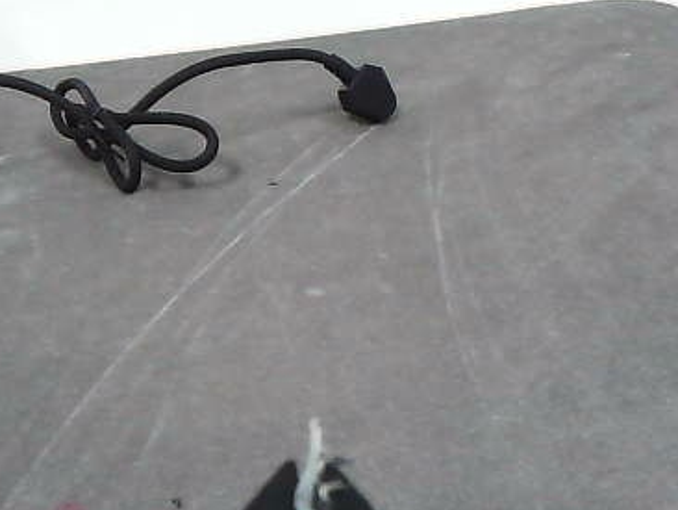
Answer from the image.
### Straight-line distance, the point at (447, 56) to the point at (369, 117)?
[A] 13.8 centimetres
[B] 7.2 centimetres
[A] 13.8 centimetres

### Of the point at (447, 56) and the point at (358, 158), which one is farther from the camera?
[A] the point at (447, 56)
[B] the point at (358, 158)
[A] the point at (447, 56)

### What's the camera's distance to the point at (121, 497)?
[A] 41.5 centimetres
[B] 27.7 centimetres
[B] 27.7 centimetres

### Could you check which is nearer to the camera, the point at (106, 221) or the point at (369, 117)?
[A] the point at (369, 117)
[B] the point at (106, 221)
[B] the point at (106, 221)

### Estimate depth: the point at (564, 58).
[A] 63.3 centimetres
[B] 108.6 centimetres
[A] 63.3 centimetres

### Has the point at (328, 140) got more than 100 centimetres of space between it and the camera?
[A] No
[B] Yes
[A] No

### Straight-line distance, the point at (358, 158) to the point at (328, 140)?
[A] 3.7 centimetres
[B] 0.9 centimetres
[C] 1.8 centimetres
[A] 3.7 centimetres

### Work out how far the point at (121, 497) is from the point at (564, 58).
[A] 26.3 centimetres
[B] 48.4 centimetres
[B] 48.4 centimetres

